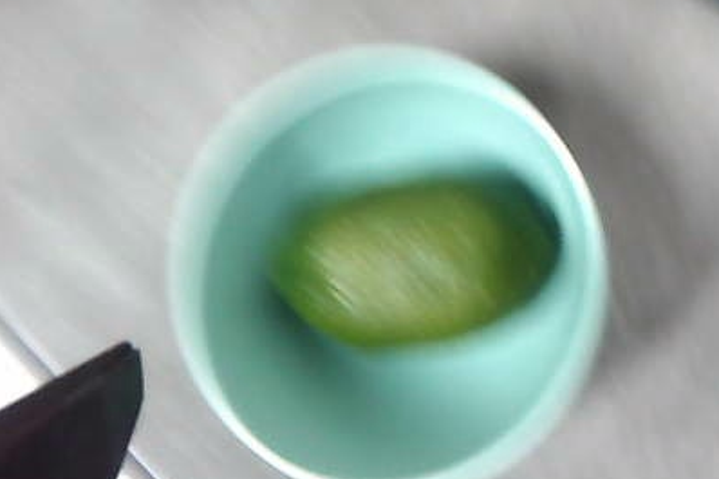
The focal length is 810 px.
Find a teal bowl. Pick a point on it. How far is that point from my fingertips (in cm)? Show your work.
Where the fingertips would meet: at (445, 366), depth: about 12.3 cm
Teal bowl: at (466, 403), depth: about 24.5 cm
Ahead = object depth - fingertip depth = 24.5 - 12.3 = 12.2 cm
Right of the fingertips: about 0.7 cm
Down from the fingertips: about 4.0 cm
Total distance = sqrt(ahead^2 + right^2 + down^2) = sqrt(12.2^2 + 0.7^2 + 4.0^2) = 12.9 cm
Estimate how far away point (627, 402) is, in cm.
25.2
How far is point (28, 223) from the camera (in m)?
0.320
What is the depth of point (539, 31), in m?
0.277
